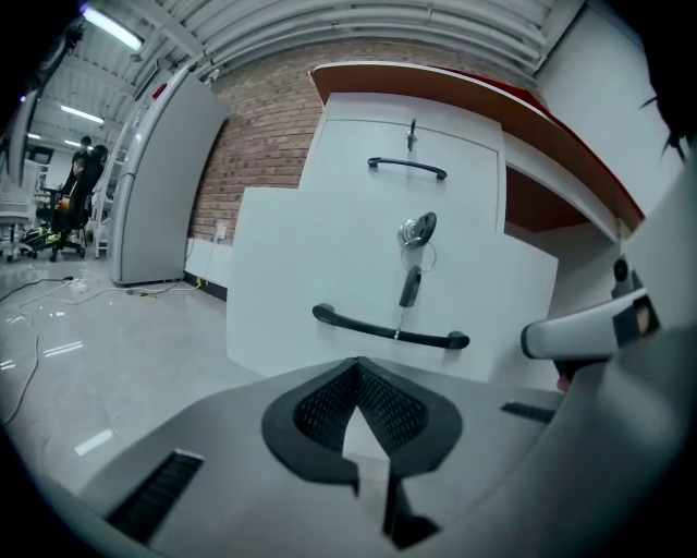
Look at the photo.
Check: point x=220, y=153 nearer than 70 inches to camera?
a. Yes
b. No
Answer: a
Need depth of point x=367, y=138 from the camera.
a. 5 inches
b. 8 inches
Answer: b
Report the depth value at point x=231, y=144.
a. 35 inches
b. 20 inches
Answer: a
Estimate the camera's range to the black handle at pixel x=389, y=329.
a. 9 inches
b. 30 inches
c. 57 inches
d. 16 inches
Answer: a
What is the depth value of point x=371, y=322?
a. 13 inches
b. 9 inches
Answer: b
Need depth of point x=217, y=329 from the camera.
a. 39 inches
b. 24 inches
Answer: b
